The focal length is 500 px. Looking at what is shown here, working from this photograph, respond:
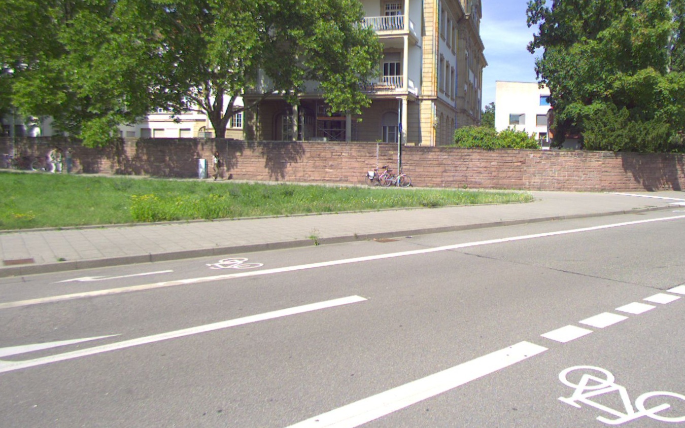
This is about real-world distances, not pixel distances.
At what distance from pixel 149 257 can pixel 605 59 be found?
35867 mm

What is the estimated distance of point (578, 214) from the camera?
50.8 ft

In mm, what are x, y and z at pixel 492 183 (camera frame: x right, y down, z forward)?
(8212, -1588, 26793)

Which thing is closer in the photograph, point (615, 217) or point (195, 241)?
point (195, 241)

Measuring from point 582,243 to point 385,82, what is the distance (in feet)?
96.6

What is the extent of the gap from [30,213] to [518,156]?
2246cm

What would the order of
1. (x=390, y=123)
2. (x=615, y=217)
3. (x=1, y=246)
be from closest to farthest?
(x=1, y=246), (x=615, y=217), (x=390, y=123)

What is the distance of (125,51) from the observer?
85.2 feet

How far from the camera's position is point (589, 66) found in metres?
29.5

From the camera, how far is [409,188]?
2185cm

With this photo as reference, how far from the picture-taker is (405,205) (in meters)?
15.3

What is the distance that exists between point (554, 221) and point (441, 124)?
1155 inches

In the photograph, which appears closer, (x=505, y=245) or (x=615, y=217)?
(x=505, y=245)

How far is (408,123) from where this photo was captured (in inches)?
1541

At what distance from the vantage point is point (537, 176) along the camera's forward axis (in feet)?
88.1

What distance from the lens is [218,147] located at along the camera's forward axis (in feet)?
100

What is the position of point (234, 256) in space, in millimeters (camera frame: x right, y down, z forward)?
(-1759, 673, 8646)

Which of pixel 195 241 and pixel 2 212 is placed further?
pixel 2 212

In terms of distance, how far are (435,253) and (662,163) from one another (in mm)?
27603

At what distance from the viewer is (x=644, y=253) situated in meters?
8.67

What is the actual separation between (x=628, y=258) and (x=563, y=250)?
1.21 m

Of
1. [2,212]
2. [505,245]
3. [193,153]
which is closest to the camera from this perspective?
[505,245]

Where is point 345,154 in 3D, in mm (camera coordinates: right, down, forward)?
(215, -3167, 27725)
